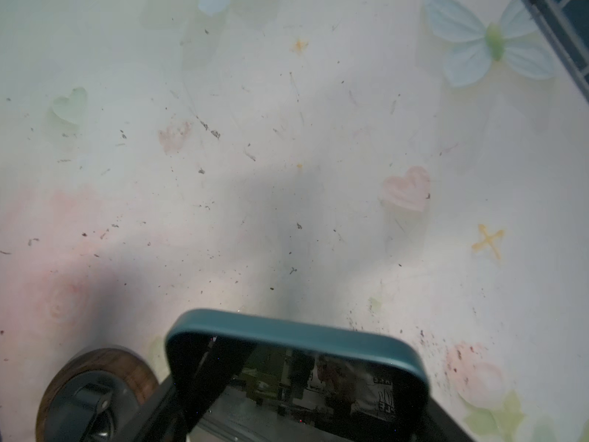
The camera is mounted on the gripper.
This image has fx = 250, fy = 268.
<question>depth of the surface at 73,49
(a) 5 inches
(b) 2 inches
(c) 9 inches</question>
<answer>(c)</answer>
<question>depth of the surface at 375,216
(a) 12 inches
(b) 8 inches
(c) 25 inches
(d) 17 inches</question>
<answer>(b)</answer>
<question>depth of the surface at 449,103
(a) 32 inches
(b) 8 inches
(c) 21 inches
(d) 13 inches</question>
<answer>(b)</answer>
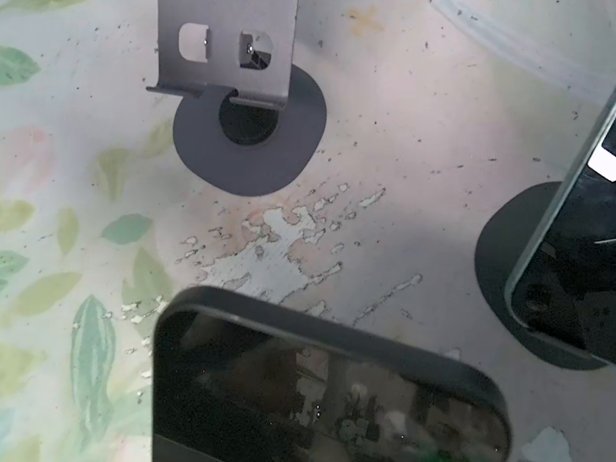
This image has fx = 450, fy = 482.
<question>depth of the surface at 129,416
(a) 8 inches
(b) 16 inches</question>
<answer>(a)</answer>
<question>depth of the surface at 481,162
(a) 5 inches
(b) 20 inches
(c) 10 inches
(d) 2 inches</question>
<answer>(c)</answer>
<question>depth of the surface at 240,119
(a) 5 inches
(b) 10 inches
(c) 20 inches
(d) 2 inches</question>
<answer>(b)</answer>
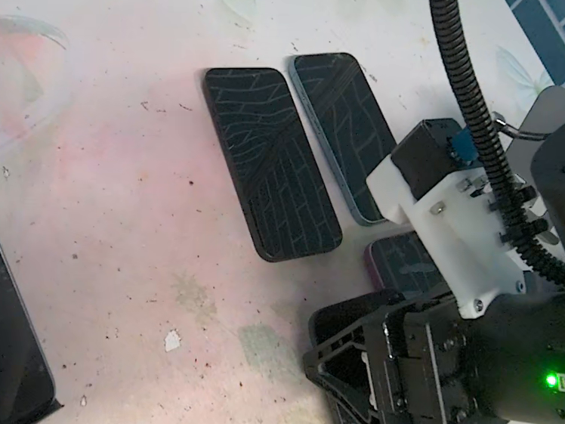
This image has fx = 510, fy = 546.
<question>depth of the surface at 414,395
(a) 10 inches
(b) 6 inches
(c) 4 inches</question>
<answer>(a)</answer>
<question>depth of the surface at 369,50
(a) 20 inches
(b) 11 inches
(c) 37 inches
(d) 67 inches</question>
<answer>(a)</answer>
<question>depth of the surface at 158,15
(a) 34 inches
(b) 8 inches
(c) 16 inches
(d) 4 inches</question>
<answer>(c)</answer>
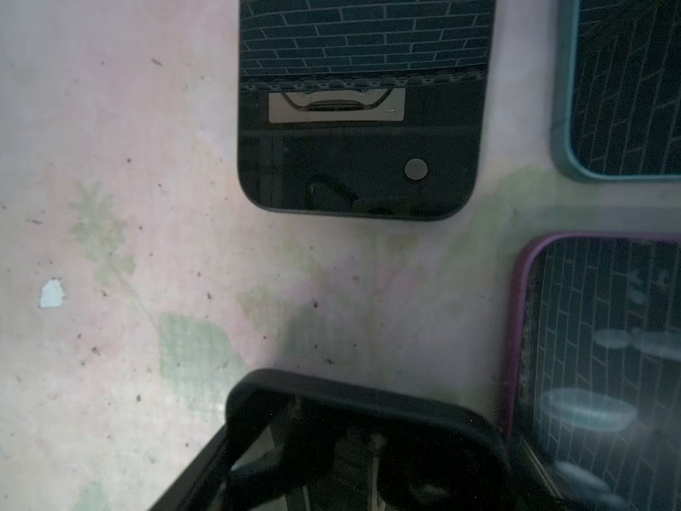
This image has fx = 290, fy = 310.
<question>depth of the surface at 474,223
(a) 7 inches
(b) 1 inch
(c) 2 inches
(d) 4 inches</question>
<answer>(d)</answer>
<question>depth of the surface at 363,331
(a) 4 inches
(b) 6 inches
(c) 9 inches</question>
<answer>(a)</answer>
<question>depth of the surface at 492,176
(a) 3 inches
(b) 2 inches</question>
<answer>(a)</answer>
